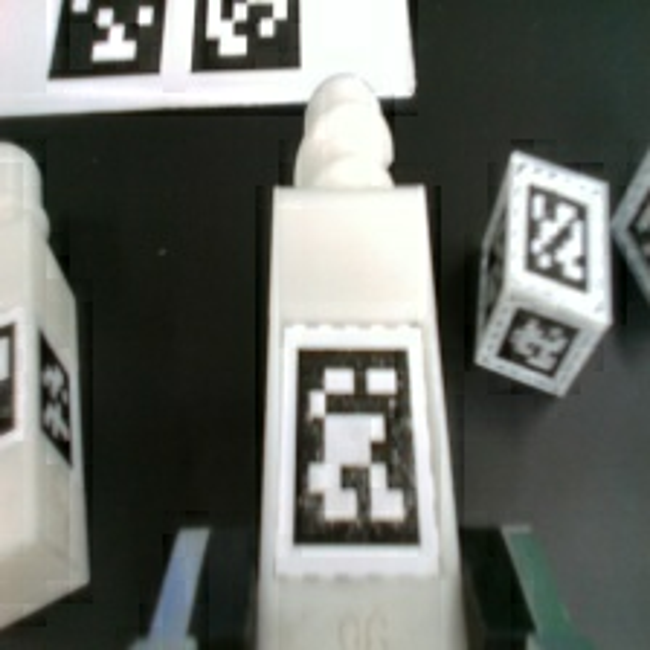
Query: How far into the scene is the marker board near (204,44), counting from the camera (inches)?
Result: 8.1 inches
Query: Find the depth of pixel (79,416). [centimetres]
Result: 15.7 centimetres
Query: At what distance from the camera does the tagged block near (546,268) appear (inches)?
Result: 5.6 inches
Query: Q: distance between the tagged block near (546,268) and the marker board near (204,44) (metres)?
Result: 0.151 metres
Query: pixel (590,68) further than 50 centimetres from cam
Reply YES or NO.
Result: NO
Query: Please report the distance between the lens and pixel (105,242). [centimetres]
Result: 17.7 centimetres
